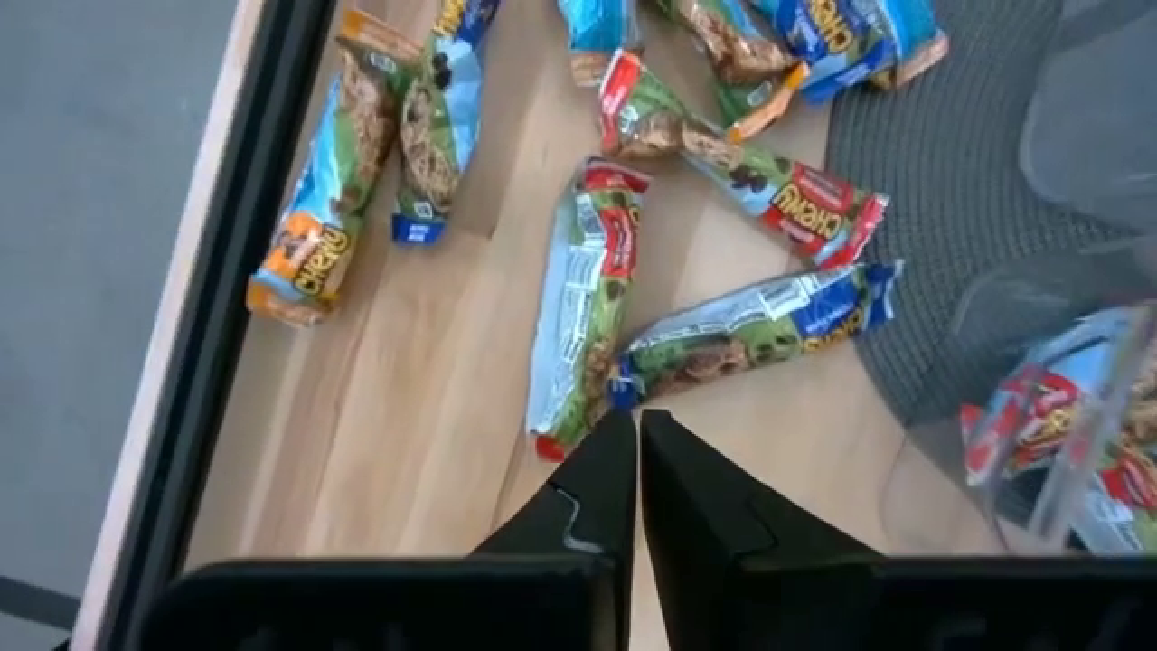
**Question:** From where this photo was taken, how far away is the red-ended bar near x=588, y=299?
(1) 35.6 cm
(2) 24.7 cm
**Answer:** 2

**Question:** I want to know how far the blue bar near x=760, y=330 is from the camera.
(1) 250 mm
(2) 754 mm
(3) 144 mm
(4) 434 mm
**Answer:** 1

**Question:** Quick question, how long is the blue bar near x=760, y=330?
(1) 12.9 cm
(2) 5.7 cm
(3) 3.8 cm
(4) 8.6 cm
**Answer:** 1

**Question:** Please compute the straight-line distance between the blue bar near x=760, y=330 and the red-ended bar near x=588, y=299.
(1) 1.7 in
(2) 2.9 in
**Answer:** 2

